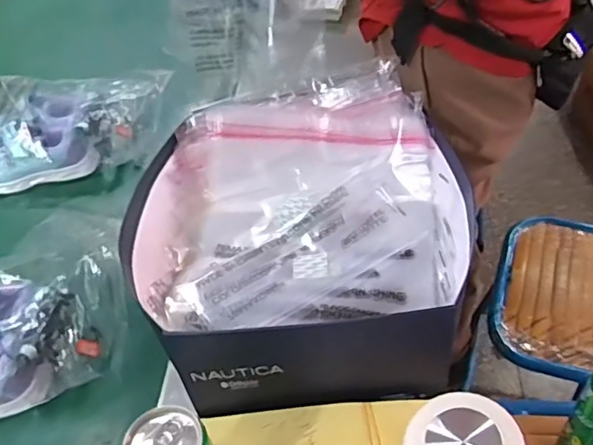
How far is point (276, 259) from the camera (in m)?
0.56
